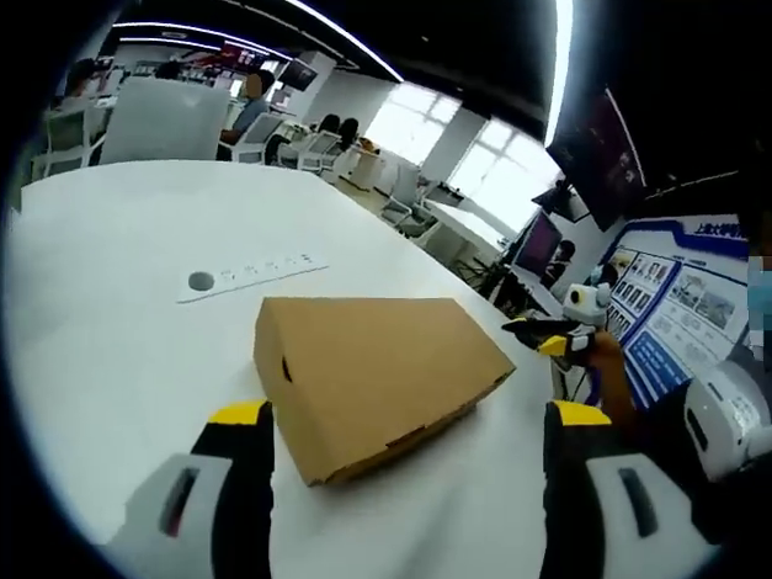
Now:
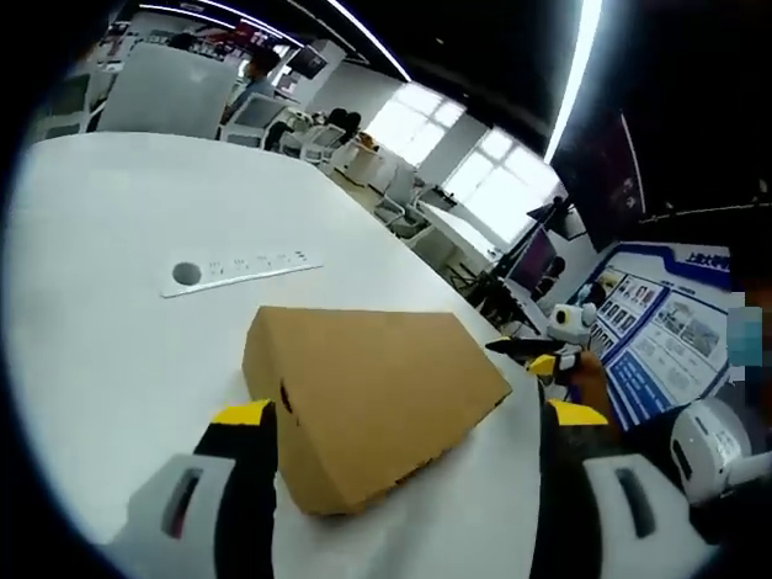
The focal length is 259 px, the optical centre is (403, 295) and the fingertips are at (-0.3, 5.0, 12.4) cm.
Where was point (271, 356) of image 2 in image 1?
[277, 341]
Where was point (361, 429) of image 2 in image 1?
[358, 396]
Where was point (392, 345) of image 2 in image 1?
[392, 327]
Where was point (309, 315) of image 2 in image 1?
[312, 303]
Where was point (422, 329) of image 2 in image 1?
[420, 312]
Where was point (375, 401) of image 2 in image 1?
[373, 374]
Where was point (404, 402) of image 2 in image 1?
[401, 374]
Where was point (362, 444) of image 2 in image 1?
[359, 408]
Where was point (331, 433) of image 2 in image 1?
[331, 402]
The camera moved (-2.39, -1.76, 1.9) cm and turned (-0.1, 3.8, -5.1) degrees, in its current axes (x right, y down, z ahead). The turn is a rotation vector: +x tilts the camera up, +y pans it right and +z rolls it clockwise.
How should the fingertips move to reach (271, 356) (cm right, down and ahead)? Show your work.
Match in image 1: (277, 341)
Lens distortion: too large to triangulate
Depth ≈ 15.5 cm
Right of the camera ≈ -8.9 cm
Down from the camera ≈ 4.1 cm
From the fingertips = (right, down, depth) - fingertips = (-8.9, 4.1, 15.5) - (-0.3, 5.0, 12.4) = (-8.6, -0.9, 3.1) cm
Between the fingers? no
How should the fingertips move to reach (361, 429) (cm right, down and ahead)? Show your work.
Match in image 1: (358, 396)
Lens distortion: too large to triangulate
Depth ≈ 15.4 cm
Right of the camera ≈ -2.8 cm
Down from the camera ≈ 8.9 cm
From the fingertips = (right, down, depth) - fingertips = (-2.8, 8.9, 15.4) - (-0.3, 5.0, 12.4) = (-2.5, 3.9, 3.0) cm
Between the fingers? no
